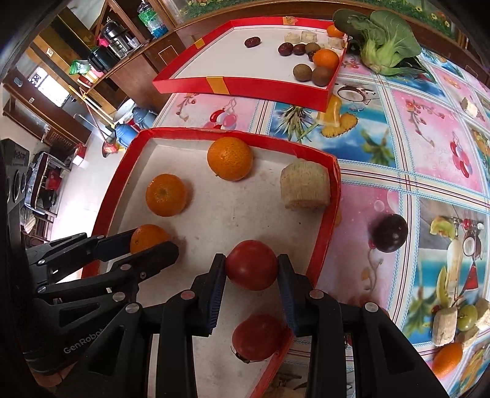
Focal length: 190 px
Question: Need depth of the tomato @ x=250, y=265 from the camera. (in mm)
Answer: 104 mm.

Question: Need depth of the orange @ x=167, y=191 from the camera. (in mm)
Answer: 136 mm.

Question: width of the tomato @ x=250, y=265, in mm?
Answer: 31 mm.

